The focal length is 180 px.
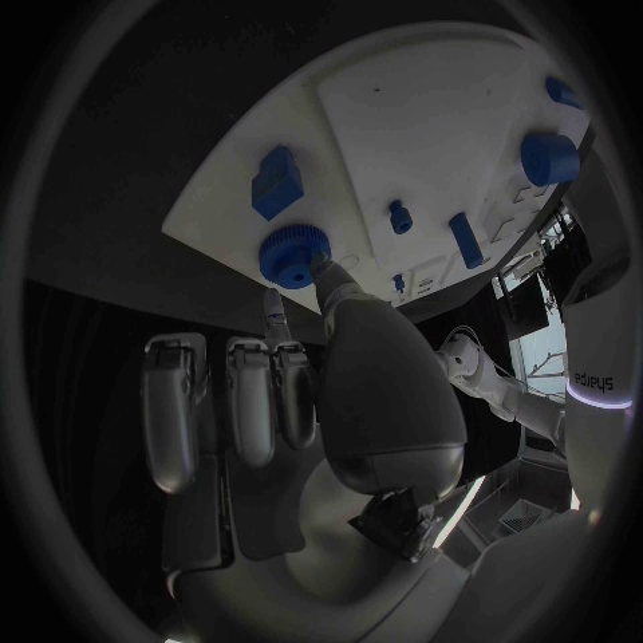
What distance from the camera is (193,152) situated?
0.207 ft

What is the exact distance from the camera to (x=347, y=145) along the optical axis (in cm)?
6.5

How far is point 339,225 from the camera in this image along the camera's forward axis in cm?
13.2

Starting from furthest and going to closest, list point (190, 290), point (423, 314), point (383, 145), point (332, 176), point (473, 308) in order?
1. point (473, 308)
2. point (423, 314)
3. point (190, 290)
4. point (332, 176)
5. point (383, 145)

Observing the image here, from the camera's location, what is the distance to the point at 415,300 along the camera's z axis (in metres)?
0.382

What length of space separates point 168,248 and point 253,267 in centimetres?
7.6

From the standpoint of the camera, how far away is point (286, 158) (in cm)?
6.6

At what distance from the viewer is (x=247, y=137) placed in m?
0.063

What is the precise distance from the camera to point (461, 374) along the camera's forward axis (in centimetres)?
36.5

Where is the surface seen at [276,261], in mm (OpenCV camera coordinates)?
(-30, -36, 132)

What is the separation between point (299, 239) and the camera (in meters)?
0.119

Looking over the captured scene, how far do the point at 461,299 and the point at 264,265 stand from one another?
26.21 inches

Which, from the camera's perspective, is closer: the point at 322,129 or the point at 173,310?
the point at 322,129

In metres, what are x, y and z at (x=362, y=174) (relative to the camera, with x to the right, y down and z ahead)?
(0.024, -0.061, 0.080)

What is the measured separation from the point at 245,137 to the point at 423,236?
148 millimetres

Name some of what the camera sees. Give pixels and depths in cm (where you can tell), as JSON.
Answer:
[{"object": "board", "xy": [402, 121]}, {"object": "blue block", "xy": [277, 181], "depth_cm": 6.4}, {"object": "gear", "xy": [295, 256], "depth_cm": 12.7}]

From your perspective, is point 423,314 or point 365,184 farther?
point 423,314

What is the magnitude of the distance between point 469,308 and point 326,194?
174.0 centimetres
